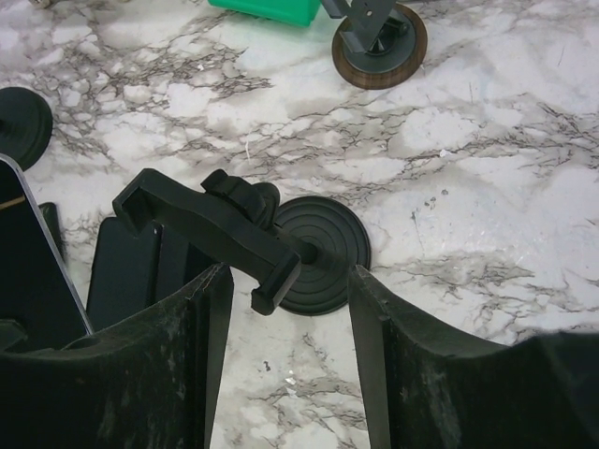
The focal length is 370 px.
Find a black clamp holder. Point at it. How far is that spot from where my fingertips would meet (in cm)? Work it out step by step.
Where the fingertips would meet: at (287, 275), depth ≈ 14.9 cm
Black clamp holder: at (377, 65), depth ≈ 35.6 cm
Forward = object depth - fingertip depth = 35.6 - 14.9 = 20.7 cm
Right of the fingertips ≈ 7.9 cm
Down from the fingertips ≈ -17.7 cm
Straight-line distance = sqrt(forward^2 + right^2 + down^2) = sqrt(20.7^2 + 7.9^2 + (-17.7)^2) = 28.4 cm
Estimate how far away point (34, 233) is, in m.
0.20
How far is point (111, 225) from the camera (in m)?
0.39
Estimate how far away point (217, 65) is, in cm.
40.8
